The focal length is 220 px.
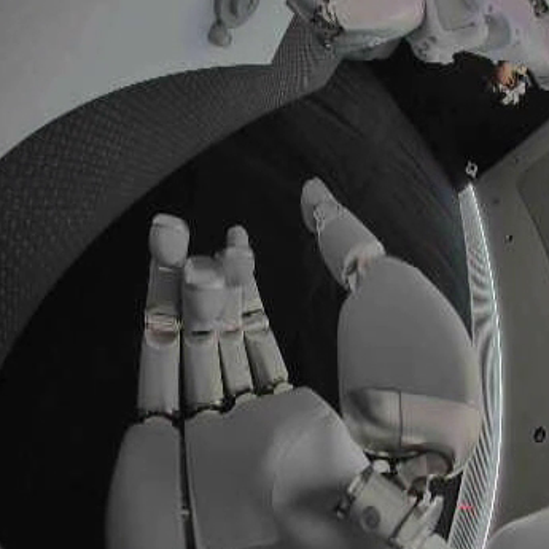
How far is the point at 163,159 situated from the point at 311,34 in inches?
13.77

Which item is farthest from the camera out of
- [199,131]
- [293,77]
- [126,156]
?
[293,77]

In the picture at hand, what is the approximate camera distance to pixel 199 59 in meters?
0.184

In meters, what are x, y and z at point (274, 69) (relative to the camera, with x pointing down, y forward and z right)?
(-0.312, 0.333, -0.006)

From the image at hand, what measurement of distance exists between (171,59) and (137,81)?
0.126 feet

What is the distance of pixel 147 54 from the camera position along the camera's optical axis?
12.9cm

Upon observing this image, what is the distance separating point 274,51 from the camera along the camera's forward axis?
0.927 ft

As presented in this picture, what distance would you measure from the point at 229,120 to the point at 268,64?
10.6 centimetres

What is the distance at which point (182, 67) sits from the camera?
0.571ft

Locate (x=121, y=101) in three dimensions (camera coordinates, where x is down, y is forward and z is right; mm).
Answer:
(-127, 145, -146)

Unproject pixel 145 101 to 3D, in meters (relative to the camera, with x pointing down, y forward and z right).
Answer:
(-0.141, 0.170, -0.137)

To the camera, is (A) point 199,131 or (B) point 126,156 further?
(A) point 199,131

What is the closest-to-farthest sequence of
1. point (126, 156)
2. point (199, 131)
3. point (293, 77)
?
1. point (126, 156)
2. point (199, 131)
3. point (293, 77)

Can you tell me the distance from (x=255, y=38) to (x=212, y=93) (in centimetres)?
8.6

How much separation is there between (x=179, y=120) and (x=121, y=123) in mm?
89

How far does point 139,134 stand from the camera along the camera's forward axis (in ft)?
0.638

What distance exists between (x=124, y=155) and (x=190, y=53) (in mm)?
114

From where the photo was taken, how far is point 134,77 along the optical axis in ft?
0.443

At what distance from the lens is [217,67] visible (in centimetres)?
22.0

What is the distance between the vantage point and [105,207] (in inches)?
8.45

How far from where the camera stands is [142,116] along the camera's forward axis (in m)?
0.181
